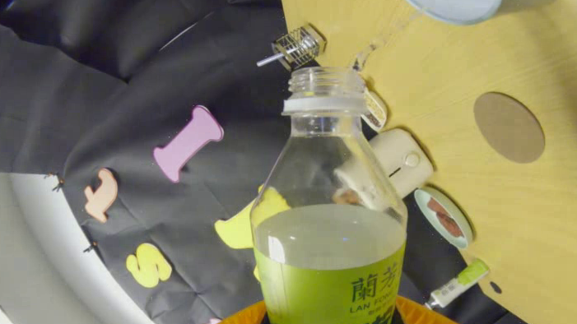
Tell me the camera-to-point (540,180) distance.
0.230m
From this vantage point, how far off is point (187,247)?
0.889m
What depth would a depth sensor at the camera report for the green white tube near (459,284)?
0.587m
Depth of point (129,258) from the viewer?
0.916m
